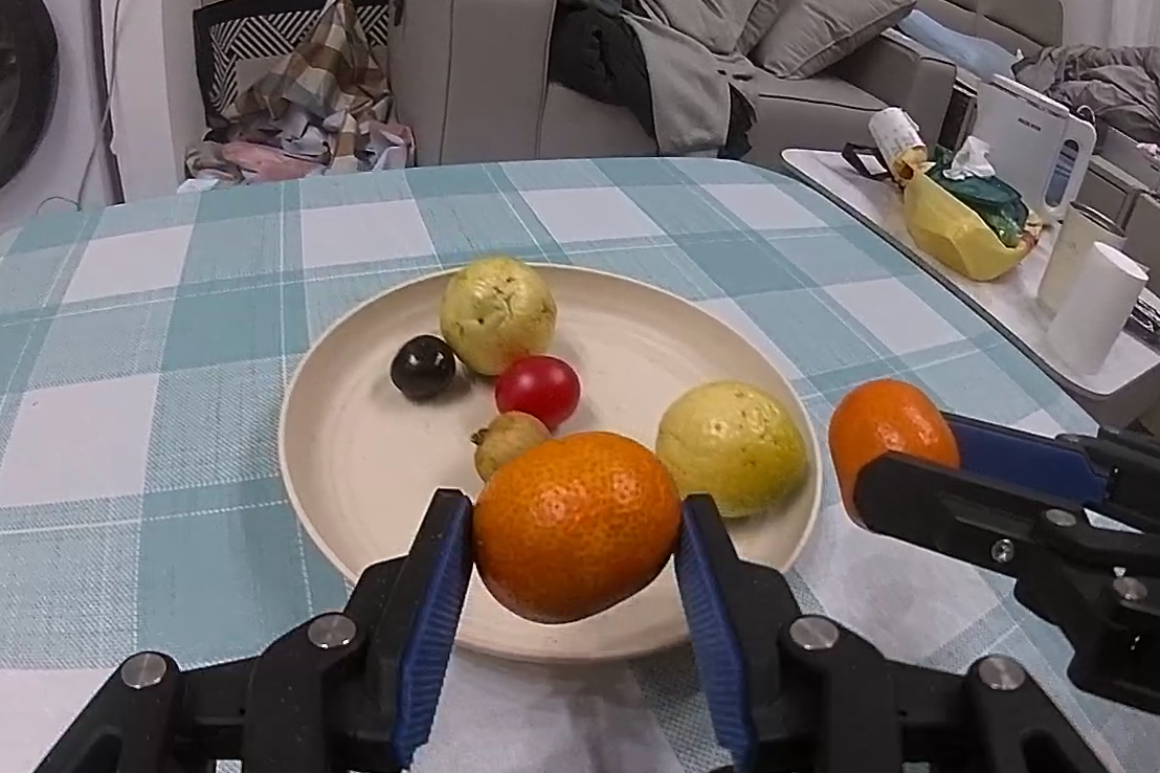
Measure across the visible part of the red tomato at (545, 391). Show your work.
Physical size ≈ 3.5 cm
Endpoints: (501, 375), (578, 403)
Size in the image = sqrt((578 - 501)^2 + (403 - 375)^2) = 82 px
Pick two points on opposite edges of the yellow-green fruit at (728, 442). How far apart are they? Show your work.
Physical size ≈ 5.6 cm
Endpoints: (695, 388), (768, 507)
Size in the image = sqrt((768 - 695)^2 + (507 - 388)^2) = 140 px
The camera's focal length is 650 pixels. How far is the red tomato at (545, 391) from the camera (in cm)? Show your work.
Depth = focal length * physical size / size in the image = 650 * 3.5 / 82 = 27.7 cm
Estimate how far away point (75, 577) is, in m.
0.187
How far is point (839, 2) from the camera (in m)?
1.580
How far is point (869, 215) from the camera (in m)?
0.868
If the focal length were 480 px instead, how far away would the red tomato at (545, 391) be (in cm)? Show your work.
Depth = focal length * physical size / size in the image = 480 * 3.5 / 82 = 20.5 cm
